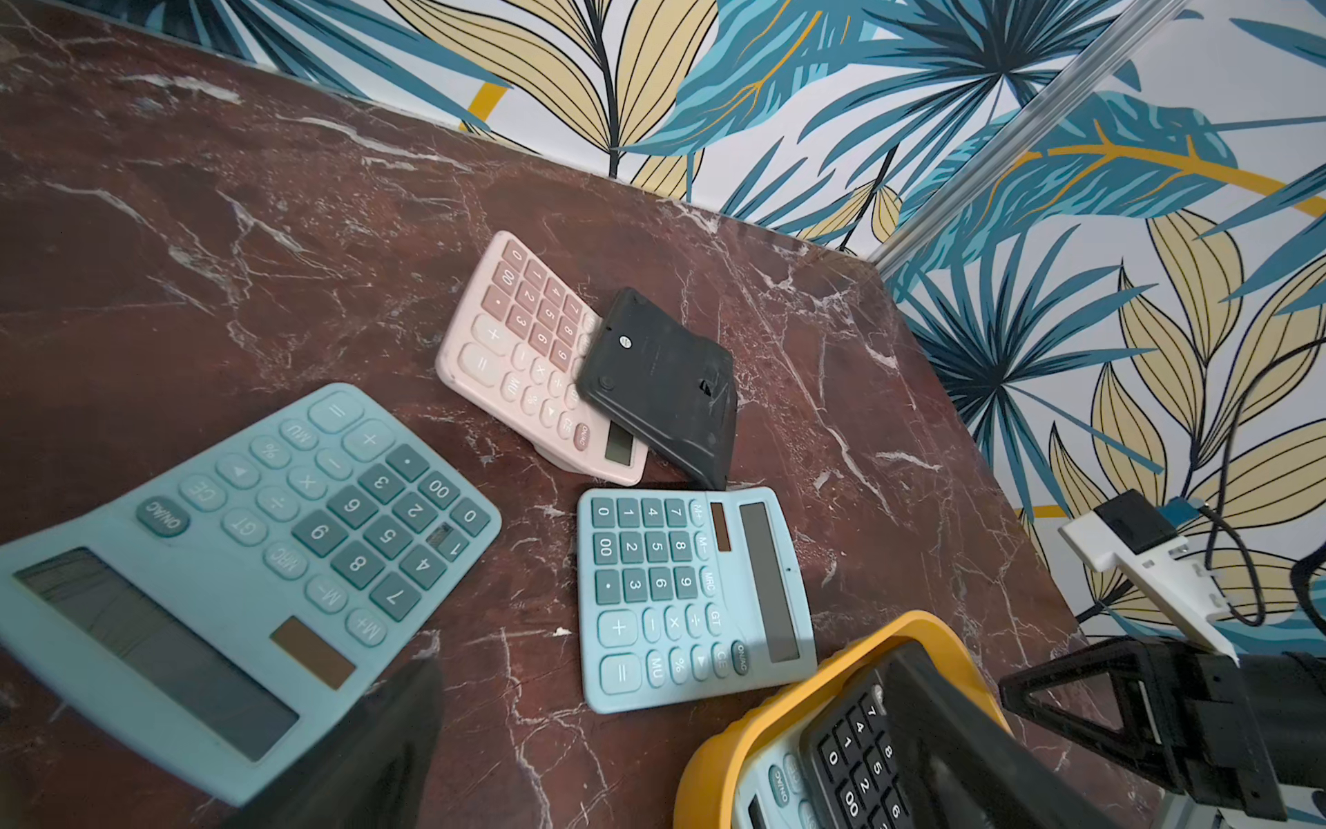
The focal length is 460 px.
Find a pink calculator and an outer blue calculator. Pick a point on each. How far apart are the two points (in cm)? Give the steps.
Pink calculator: at (522, 329), depth ~ 28.6 cm
Outer blue calculator: at (693, 591), depth ~ 29.3 cm
Offset in the image plane ~ 18.6 cm
Depth offset = 29.3 - 28.6 = 0.7 cm
Straight-line distance = sqrt(offset in the image plane**2 + depth offset**2) = sqrt(18.6**2 + 0.7**2) = 18.6 cm
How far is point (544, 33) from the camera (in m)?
0.408
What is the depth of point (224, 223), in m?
0.278
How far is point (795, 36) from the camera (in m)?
0.479
